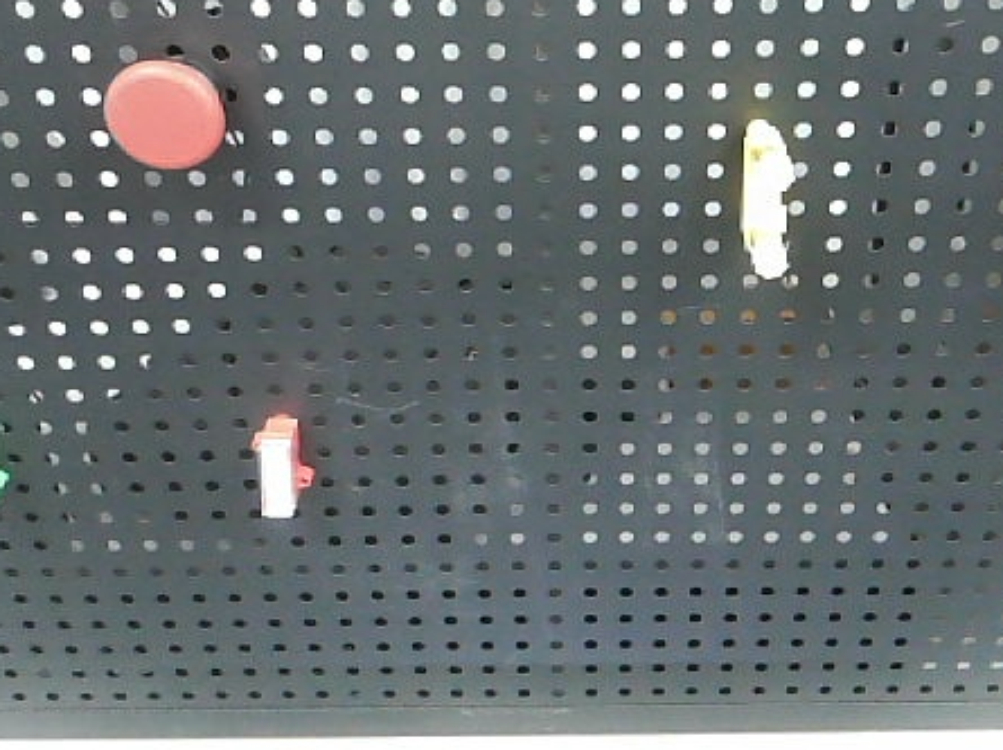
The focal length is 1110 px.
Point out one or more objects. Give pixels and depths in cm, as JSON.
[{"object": "black perforated pegboard", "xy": [400, 219], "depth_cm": 41.6}]
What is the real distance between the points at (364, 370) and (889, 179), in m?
0.219
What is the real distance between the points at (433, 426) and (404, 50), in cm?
16.1
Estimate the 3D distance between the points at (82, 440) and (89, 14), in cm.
18.2
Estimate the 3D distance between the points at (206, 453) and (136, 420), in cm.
3.1
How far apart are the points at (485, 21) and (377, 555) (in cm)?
24.6
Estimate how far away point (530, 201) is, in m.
0.416
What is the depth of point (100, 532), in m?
0.482
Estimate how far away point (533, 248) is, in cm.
42.6
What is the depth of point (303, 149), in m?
0.401
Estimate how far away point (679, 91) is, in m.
0.396
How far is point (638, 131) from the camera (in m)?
0.405
